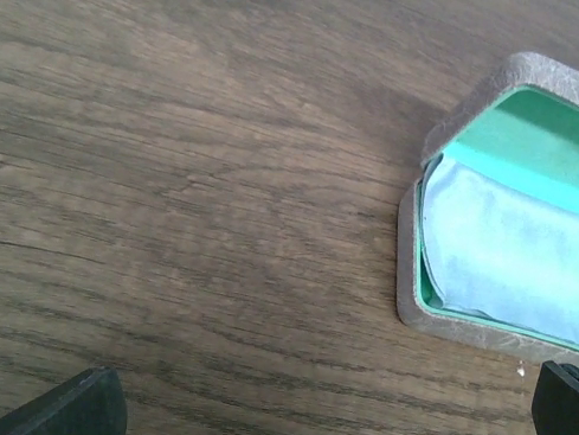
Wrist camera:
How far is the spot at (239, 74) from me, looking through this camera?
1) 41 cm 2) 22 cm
2

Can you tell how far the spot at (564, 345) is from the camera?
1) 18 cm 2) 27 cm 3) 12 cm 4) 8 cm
1

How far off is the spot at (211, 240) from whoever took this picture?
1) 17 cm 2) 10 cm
1

